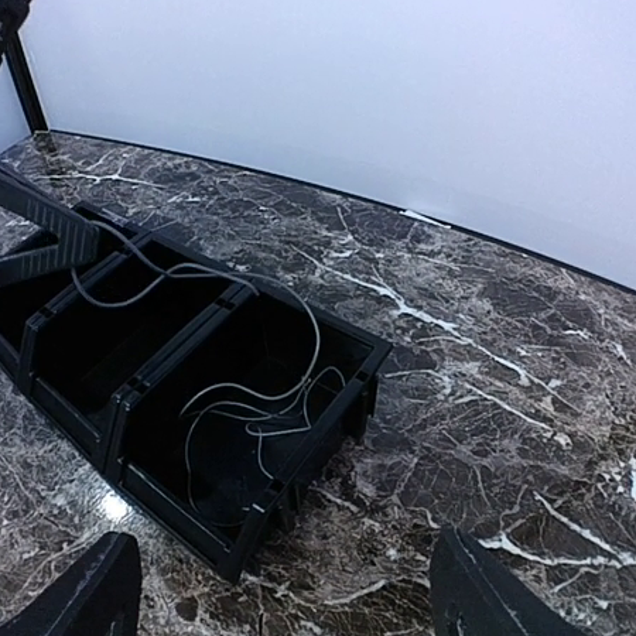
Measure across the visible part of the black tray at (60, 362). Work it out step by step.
Physical size ≈ 17.0 cm
Edge pixels: (93, 463), (241, 284)
Apparent size = √((241 − 93)² + (463 − 284)²) = 232 px
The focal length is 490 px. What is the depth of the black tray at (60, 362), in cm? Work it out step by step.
Distance = focal length × physical size ÷ apparent size = 490 × 17.0 ÷ 232 = 35.9 cm
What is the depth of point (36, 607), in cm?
6.2
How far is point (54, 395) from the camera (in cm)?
34.3
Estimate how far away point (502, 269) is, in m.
0.475
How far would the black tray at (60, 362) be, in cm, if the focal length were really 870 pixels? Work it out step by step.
Distance = focal length × physical size ÷ apparent size = 870 × 17.0 ÷ 232 = 63.8 cm
